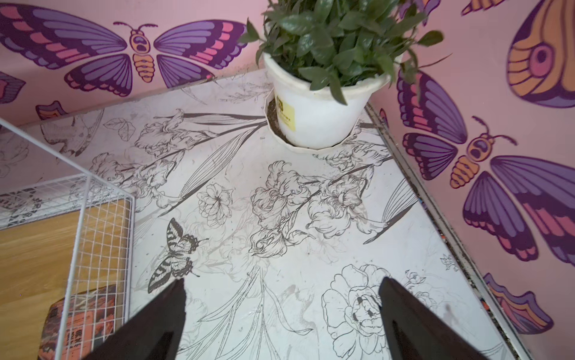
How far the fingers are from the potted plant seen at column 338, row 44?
0.201m
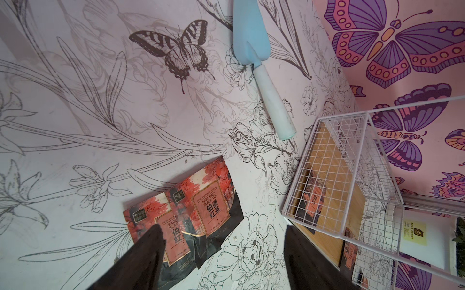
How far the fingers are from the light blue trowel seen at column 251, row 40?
0.230m
